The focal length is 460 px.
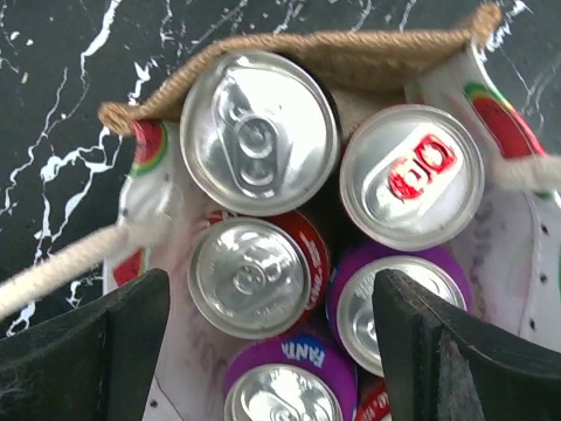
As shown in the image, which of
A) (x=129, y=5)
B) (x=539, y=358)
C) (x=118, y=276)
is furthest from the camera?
(x=129, y=5)

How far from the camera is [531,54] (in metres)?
0.275

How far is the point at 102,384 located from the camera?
0.321 ft

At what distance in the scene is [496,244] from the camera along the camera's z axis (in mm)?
194

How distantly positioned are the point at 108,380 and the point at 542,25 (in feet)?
0.983

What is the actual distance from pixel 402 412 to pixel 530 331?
0.084m

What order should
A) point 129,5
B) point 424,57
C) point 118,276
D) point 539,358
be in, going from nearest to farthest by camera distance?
point 539,358
point 424,57
point 118,276
point 129,5

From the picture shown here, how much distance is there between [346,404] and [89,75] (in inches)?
10.37

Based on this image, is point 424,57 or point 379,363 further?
point 379,363

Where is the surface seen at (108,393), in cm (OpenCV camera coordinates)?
(-3.8, 4.0, 10.0)

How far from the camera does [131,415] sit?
116 mm

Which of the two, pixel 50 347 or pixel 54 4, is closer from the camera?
pixel 50 347

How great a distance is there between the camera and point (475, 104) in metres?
0.157

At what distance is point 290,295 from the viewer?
0.638 feet

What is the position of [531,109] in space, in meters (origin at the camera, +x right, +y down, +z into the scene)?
(0.155, -0.062, 0.279)

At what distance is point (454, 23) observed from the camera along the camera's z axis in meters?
0.279

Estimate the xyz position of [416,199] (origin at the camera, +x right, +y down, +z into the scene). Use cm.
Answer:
(4.9, -0.4, 16.5)

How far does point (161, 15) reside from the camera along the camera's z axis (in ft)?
0.996

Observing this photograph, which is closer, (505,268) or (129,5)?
(505,268)

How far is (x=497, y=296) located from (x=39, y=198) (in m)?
0.303

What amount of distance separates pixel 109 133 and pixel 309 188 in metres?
0.209

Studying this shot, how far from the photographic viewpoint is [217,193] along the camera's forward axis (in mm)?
163

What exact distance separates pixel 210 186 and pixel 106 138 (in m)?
0.187
